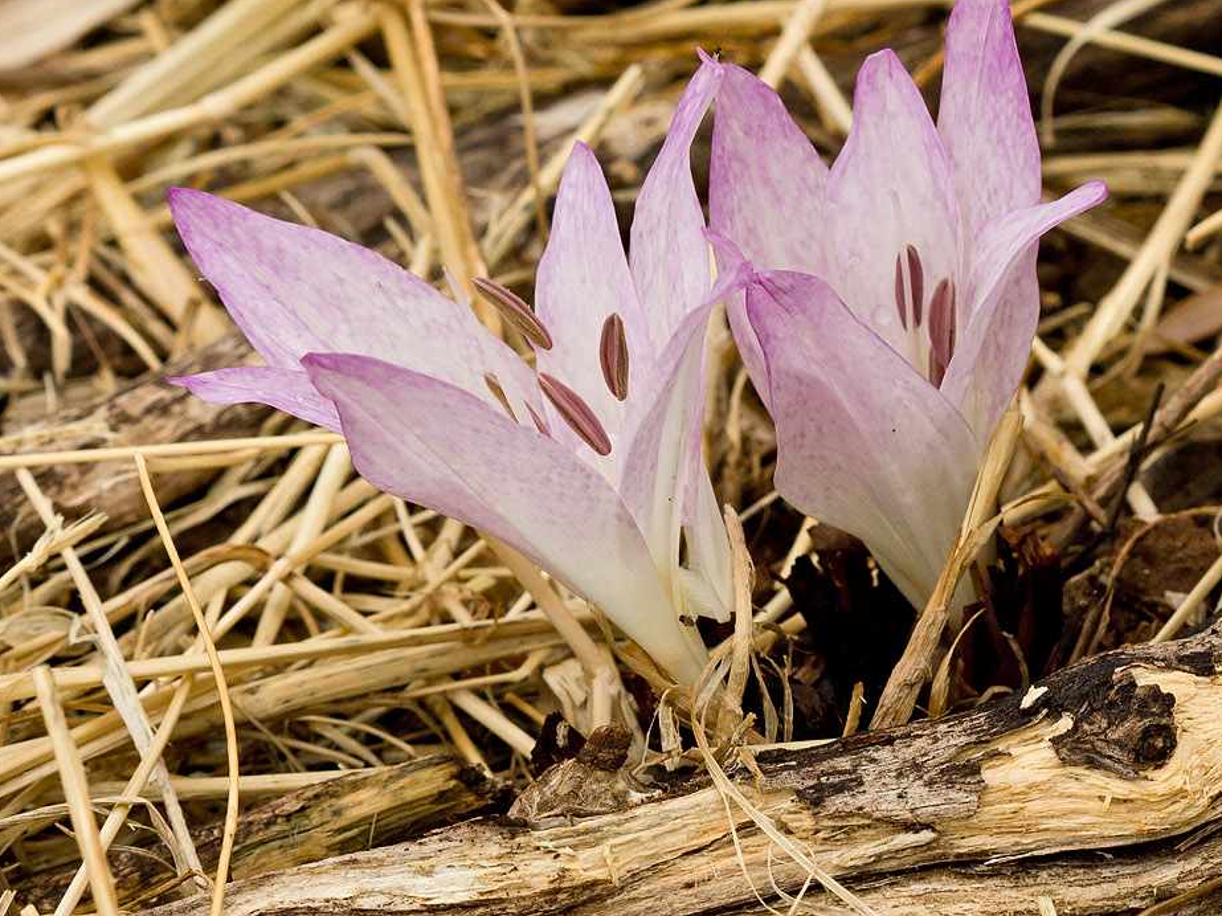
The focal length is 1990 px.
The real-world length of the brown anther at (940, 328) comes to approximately 0.011m.
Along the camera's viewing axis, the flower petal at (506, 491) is 0.181m out.
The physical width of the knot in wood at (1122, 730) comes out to 0.011m.
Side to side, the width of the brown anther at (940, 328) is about 0.003m.
